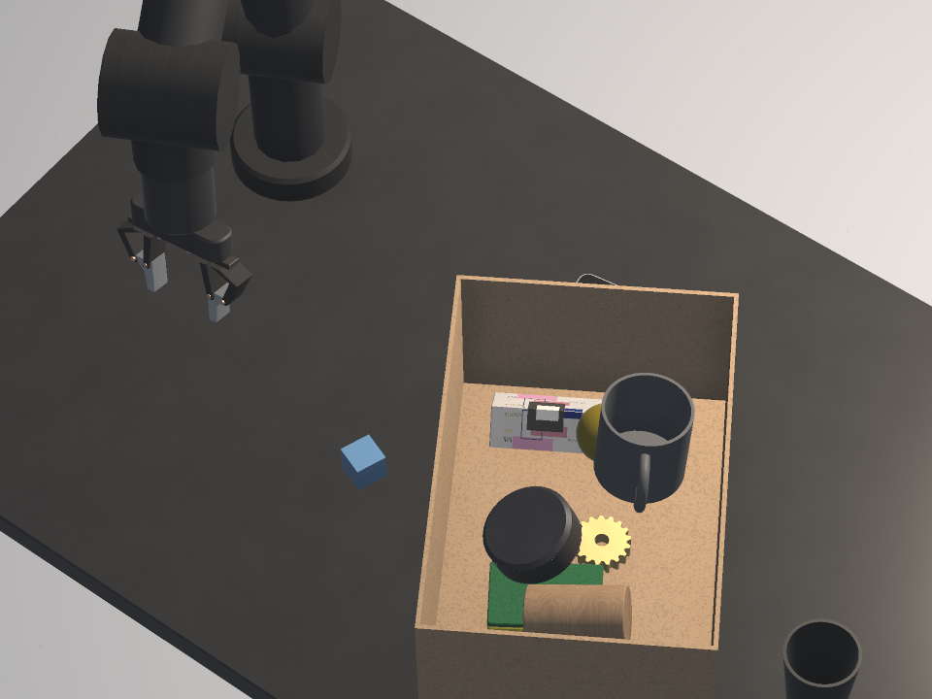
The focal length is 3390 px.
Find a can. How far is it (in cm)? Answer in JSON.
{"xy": [532, 535], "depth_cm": 301.6}
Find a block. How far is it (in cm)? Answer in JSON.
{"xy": [363, 462], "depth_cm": 317.2}
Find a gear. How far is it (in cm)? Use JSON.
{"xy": [605, 535], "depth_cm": 313.9}
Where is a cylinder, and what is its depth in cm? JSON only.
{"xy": [579, 610], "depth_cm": 299.3}
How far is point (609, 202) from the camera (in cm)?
338.7
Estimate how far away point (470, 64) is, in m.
3.495
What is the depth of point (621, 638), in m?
2.991
